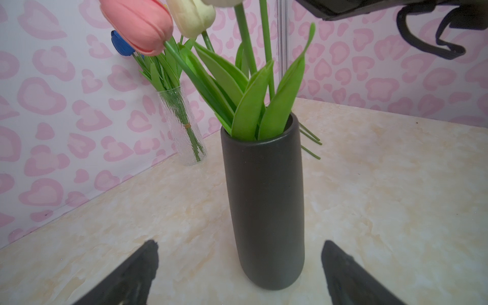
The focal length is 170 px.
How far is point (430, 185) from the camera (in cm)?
31.2
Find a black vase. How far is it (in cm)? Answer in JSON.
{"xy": [263, 164], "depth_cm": 13.2}
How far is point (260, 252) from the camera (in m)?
0.19
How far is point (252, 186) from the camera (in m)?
0.14
